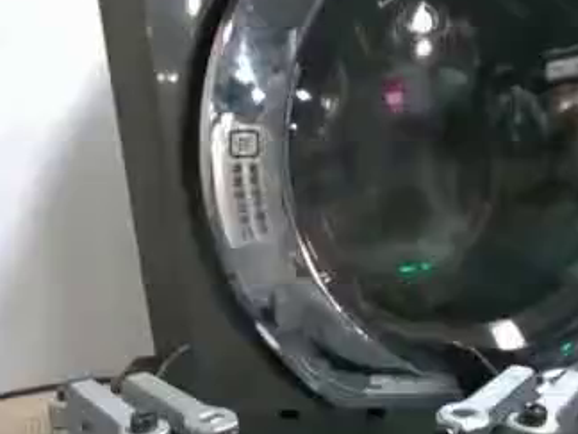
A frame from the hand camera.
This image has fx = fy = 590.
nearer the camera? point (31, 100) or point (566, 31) Point (566, 31).
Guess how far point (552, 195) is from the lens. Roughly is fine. 63 centimeters.
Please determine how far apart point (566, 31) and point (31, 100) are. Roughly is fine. 111 centimeters.
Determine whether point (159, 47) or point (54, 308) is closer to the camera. Point (159, 47).
